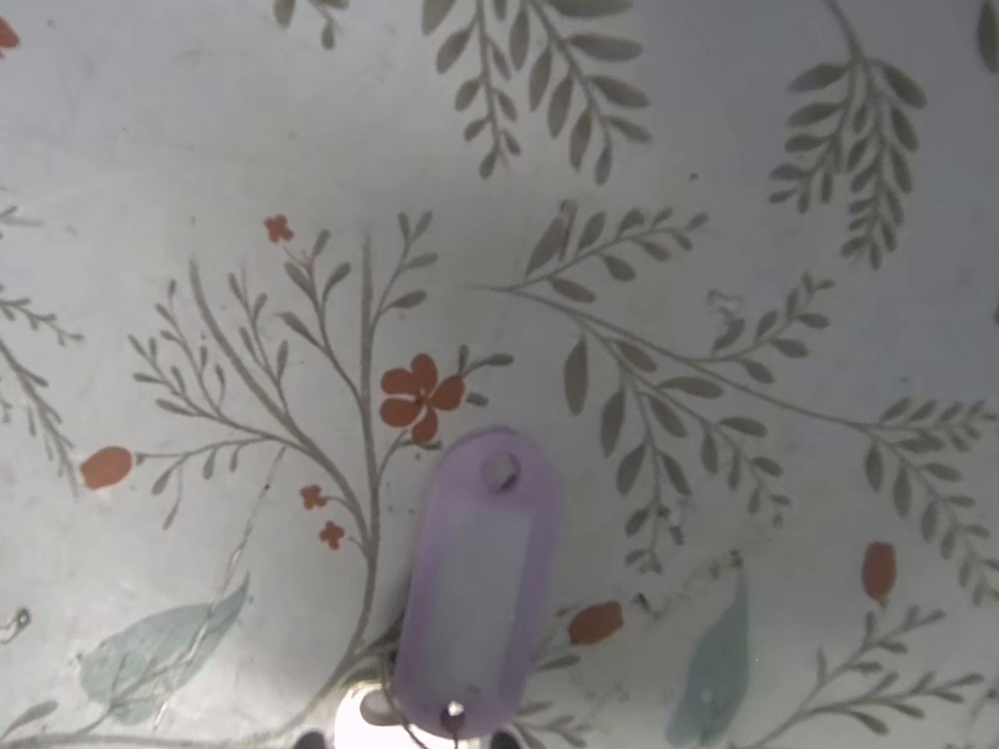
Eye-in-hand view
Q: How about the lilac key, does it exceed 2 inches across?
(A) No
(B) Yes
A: A
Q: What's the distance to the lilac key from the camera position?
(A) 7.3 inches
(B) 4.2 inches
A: B
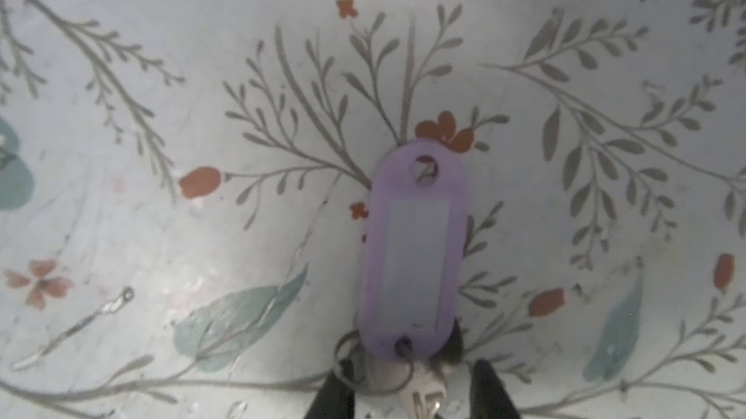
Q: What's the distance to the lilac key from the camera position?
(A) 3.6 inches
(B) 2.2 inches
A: A
